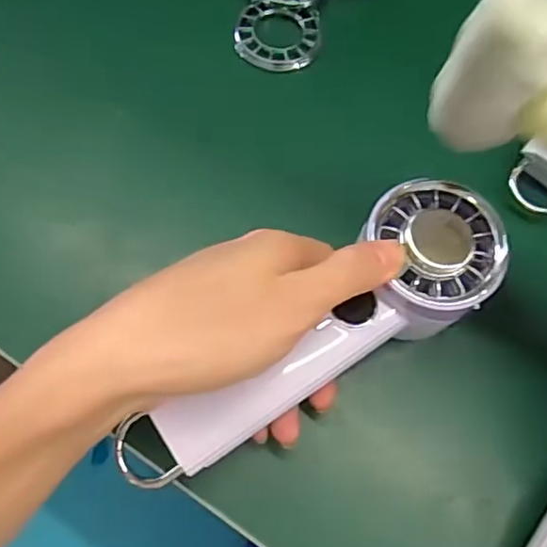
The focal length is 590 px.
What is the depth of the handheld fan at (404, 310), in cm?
26.5
